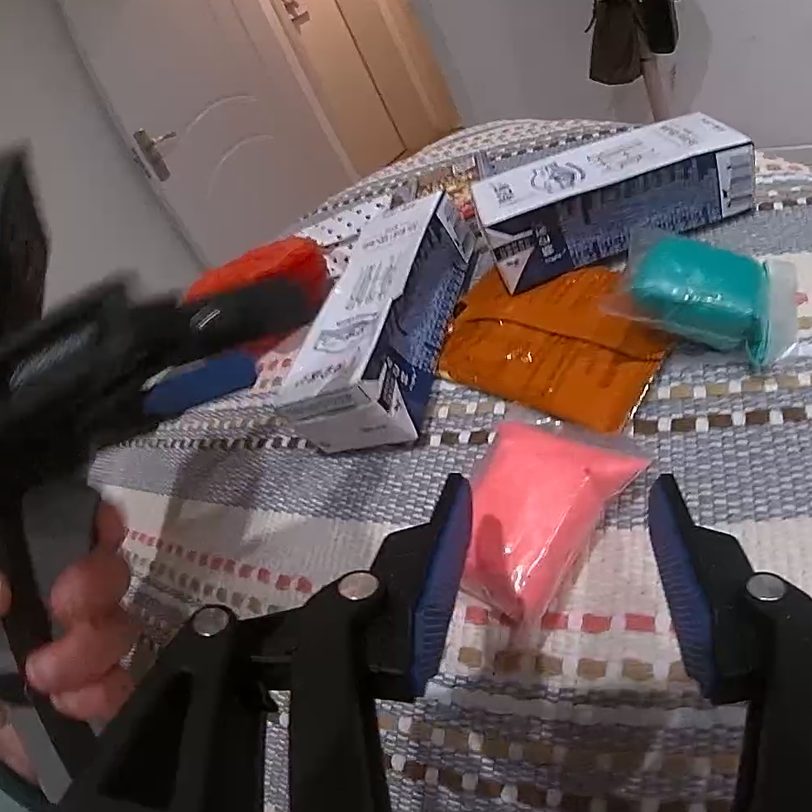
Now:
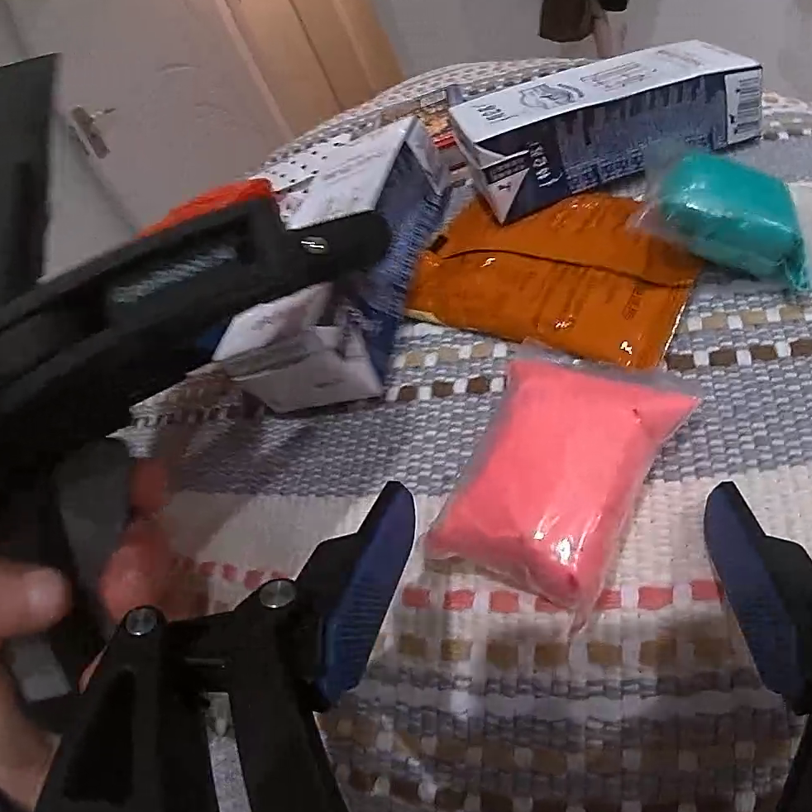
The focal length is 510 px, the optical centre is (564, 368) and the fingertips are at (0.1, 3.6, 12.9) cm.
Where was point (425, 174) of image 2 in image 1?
[453, 243]
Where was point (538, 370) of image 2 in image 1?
[517, 430]
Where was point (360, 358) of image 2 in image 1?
[399, 407]
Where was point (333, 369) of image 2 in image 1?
[376, 416]
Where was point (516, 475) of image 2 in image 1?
[487, 515]
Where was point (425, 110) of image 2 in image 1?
[456, 177]
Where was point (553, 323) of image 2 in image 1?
[541, 388]
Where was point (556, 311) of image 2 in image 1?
[545, 377]
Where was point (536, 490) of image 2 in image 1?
[501, 528]
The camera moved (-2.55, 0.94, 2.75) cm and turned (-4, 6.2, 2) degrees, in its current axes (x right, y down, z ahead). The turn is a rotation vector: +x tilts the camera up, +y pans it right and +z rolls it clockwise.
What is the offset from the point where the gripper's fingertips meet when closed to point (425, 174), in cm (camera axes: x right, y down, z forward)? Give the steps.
Match in image 1: (453, 243)
Lens distortion: too large to triangulate
Depth ≈ 20.9 cm
Right of the camera ≈ -6.2 cm
Down from the camera ≈ -8.6 cm
From the fingertips = (right, down, depth) − fingertips = (-6.2, -8.6, 20.9) − (0.1, 3.6, 12.9) = (-6.3, -12.2, 8.0) cm
If I closed now, would that point be between the fingertips? no
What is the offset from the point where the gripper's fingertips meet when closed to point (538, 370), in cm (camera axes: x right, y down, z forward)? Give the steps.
Match in image 1: (517, 430)
Lens distortion: small
Without the rotation = (517, 430) rotated by (4, -6.2, -2) degrees = (463, 397)
Shift in x = 463 − 538 = -75 px
Pixels from centre = 463 − 564 = -101 px
Depth = (focal length × move right − pixels from centre × move ahead) / shift = (510 × (-2.55) − (-101) × 2.75) / (-75) = (-1300.5 − (-277.75)) / (-75) = -1022.75 / (-75) = 13.6 cm
Right of the camera = (x − centre x) × depth / focal length = (538 − 564) × 13.6 / 510 = -0.7 cm
Down from the camera = (y − centre y) × depth / focal length = (370 − 368) × 13.6 / 510 = 0.1 cm
From the fingertips = (right, down, depth) − fingertips = (-0.7, 0.1, 13.6) − (0.1, 3.6, 12.9) = (-0.8, -3.5, 0.7) cm
If I closed now, would that point be between the fingertips? no
